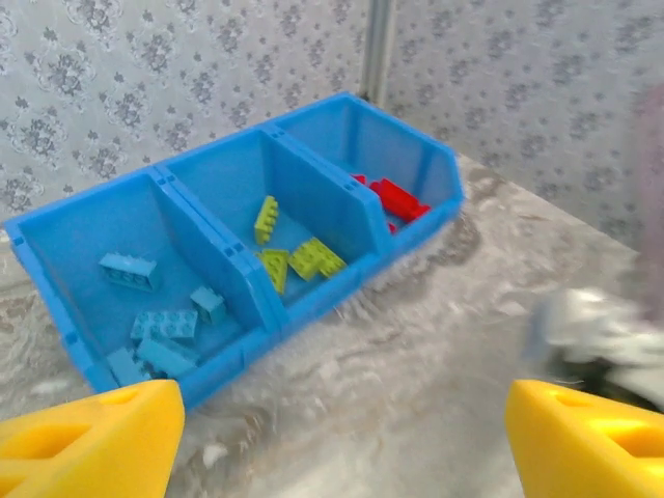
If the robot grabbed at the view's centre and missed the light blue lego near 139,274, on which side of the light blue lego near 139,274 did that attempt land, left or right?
right

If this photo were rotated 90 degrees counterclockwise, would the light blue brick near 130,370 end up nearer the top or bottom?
bottom

